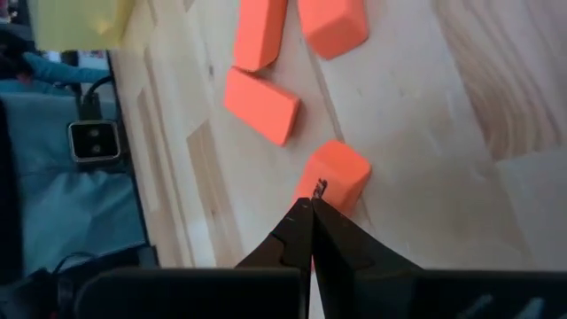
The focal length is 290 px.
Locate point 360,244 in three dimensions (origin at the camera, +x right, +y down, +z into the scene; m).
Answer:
(0.018, 0.020, 0.068)

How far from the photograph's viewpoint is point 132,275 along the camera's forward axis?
1.36 inches

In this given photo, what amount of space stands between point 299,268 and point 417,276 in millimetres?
27

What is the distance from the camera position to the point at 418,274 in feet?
0.12

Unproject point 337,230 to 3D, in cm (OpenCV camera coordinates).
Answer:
(1.4, 1.9, 7.6)

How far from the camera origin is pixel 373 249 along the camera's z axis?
6.6 cm

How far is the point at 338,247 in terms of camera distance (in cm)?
6.7

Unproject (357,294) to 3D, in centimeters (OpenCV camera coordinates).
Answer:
(1.5, 2.6, 5.6)

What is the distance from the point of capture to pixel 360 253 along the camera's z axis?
6.4 centimetres

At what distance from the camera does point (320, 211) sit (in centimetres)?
9.1

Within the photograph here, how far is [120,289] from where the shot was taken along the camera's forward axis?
3.4 centimetres

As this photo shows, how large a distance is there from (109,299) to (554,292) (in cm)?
5.4

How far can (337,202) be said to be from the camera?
0.12 m

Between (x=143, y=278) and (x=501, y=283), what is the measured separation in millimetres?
43

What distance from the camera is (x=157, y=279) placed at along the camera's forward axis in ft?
0.11

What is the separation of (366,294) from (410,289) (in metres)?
0.02
